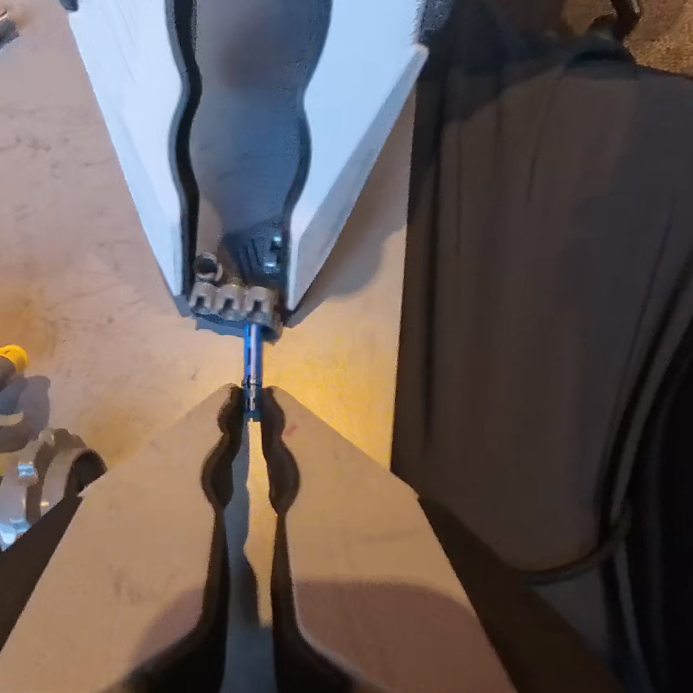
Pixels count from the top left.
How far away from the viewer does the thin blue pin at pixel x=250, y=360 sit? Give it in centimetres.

Its depth is about 14.9 cm.

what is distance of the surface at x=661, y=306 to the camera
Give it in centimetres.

Approximately 26.7 cm.

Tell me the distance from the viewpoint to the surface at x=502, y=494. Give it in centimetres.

It's roughly 23.7 cm from the lens.

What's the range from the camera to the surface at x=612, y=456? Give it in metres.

0.248 m or so.

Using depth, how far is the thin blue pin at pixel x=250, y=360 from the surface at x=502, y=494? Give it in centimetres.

roughly 13.9 cm

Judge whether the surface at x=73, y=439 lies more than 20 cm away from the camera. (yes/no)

no

